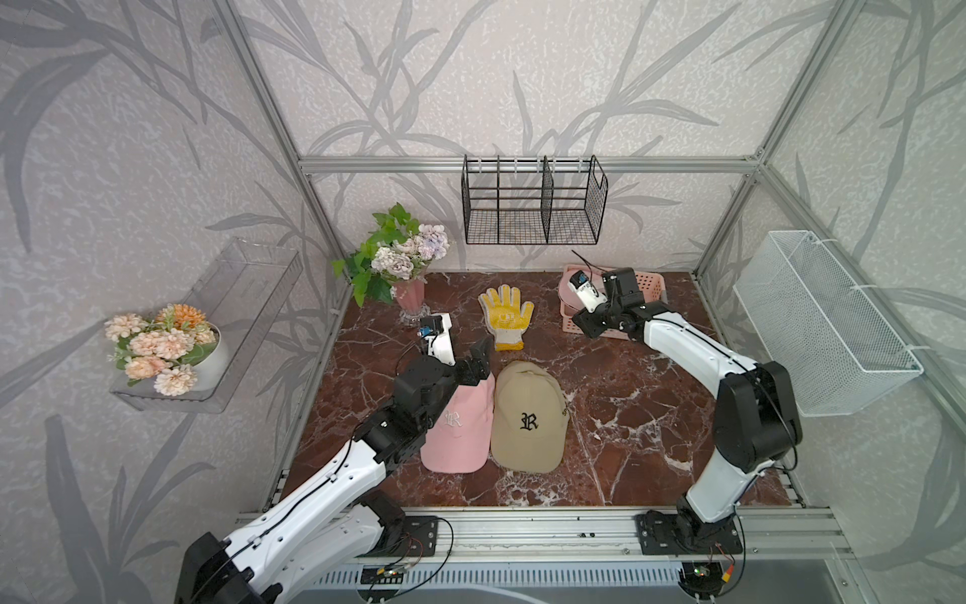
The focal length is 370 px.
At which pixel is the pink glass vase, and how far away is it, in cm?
(414, 311), 107.1 cm
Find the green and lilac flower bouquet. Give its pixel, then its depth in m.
(395, 257), 0.843 m
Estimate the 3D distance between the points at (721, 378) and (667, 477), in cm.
44.2
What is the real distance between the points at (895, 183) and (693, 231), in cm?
51.9
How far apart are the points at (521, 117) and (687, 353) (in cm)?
66.4
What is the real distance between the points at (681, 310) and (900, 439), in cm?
56.1
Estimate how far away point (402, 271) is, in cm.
84.8
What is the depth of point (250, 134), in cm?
81.7
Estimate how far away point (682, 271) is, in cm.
126.3
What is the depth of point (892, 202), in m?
0.659
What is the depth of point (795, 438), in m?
0.494
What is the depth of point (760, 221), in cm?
99.0
